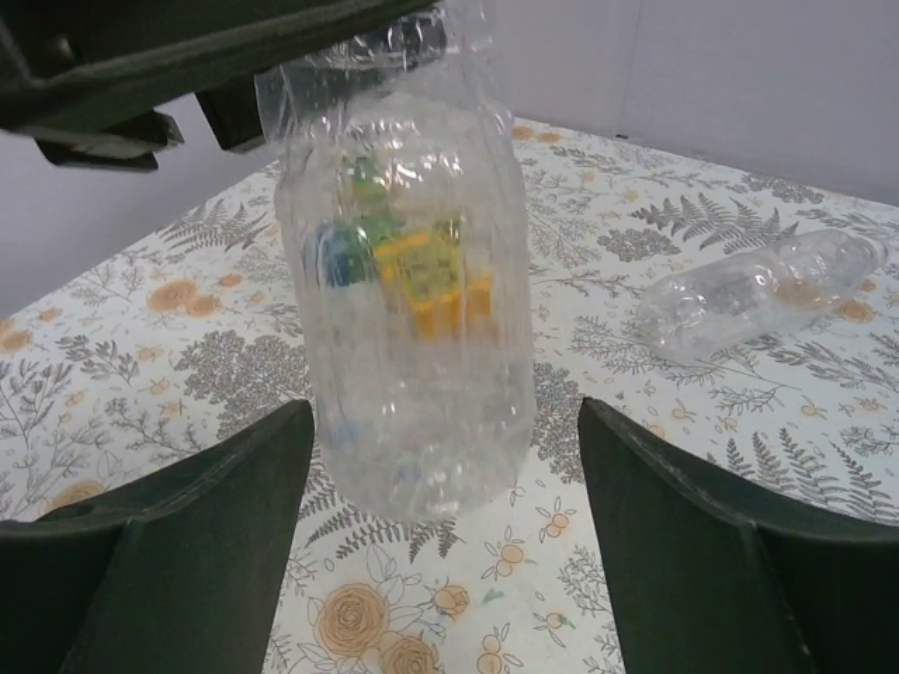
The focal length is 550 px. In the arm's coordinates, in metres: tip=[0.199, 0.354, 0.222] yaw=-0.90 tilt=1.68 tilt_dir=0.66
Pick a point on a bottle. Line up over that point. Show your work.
Bottle: at (747, 295)
Going straight down, the gripper lands at: (485, 655)
Gap right in the image ≈ 0.231 m
Gap up in the image ≈ 0.262 m
Image right, in the arm's axes = (cos(yaw), sin(yaw)) = (cos(-0.90), sin(-0.90)) = (0.622, -0.783)
Image up, in the arm's axes = (-sin(yaw), cos(yaw)) = (0.783, 0.622)
Move = gap right × image right + gap up × image up = 0.231 × (0.622, -0.783) + 0.262 × (0.783, 0.622) = (0.349, -0.018) m
Target = tip + move = (0.199, 0.354) + (0.349, -0.018) = (0.548, 0.336) m
Length of the move = √(0.349² + (-0.018)²) = 0.349 m
Lined up to begin with (within 0.02 m)? 0.349 ≥ 0.02, so no
